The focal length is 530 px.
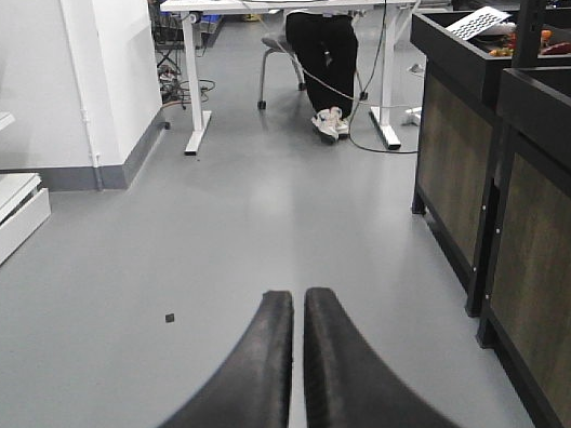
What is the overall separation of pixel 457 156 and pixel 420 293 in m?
0.440

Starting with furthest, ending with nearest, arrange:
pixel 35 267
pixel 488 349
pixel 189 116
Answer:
pixel 189 116 > pixel 35 267 > pixel 488 349

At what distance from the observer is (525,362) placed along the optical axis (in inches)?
48.01

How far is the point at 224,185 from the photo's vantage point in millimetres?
2486

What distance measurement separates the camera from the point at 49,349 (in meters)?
1.498

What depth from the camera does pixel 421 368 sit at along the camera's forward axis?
138.5 centimetres

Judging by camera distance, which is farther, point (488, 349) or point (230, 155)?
point (230, 155)

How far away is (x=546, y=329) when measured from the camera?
3.699 feet

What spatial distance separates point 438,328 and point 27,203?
5.225 feet

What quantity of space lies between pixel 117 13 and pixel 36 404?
1804 millimetres

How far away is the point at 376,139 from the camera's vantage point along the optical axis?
2951mm

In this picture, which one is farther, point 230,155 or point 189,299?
point 230,155

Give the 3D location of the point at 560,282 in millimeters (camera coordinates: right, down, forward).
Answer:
(544, 136, 1066)

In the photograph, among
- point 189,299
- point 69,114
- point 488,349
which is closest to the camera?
point 488,349

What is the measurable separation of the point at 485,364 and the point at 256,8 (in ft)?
6.320

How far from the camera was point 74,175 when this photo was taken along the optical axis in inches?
97.35

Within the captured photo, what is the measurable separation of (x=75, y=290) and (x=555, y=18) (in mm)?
1895

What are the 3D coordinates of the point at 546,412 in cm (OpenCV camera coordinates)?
(54.3, 41.3, 113.1)

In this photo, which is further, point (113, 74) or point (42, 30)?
point (113, 74)

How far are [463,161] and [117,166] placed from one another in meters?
1.580

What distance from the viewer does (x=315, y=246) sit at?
198.7 cm

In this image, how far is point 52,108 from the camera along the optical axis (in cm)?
232.9

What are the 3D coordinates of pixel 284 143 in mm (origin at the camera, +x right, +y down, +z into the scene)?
(-4, -391, 2940)
